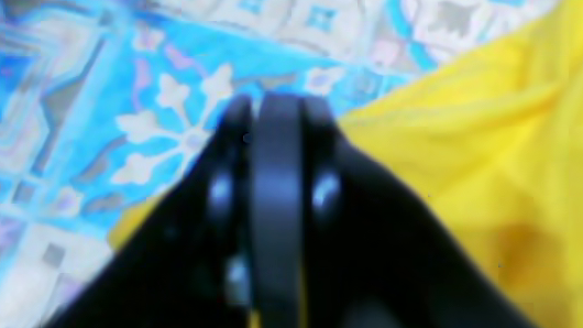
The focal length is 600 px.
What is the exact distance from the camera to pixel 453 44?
224 millimetres

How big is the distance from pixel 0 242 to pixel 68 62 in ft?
0.237

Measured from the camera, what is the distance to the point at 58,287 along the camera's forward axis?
212 millimetres

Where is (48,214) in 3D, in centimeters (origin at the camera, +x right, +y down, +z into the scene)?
(-8.9, 1.8, 21.9)

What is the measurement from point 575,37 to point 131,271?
184mm

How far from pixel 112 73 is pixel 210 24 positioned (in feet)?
0.137

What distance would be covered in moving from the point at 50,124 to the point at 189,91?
2.15 inches

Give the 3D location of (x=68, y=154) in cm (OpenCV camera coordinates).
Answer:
(-8.3, -0.3, 22.5)

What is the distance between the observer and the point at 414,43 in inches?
8.87

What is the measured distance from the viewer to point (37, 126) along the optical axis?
228 mm

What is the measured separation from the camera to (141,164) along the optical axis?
222mm

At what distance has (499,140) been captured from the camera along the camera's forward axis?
19.2cm

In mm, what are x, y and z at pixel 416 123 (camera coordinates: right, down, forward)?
(40, -13, 196)

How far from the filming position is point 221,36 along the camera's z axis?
0.760 ft

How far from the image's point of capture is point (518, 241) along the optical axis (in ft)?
0.592

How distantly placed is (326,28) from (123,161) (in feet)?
0.297

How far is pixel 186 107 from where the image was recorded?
0.226 metres
